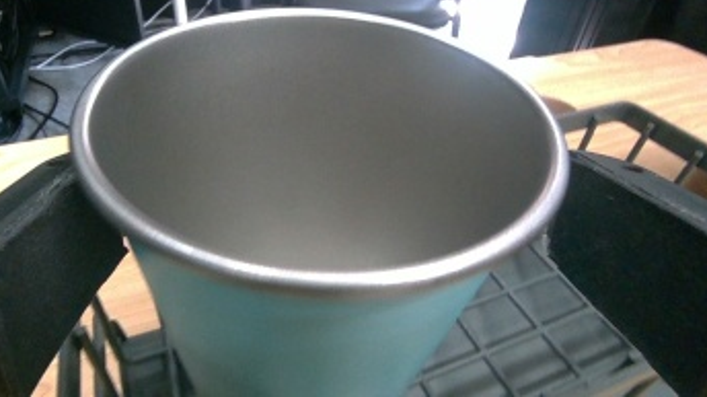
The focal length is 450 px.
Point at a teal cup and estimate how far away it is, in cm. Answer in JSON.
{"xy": [309, 212], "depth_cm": 13.3}
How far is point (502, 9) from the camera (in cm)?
212.0
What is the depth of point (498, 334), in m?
0.180
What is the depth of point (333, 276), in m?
0.047
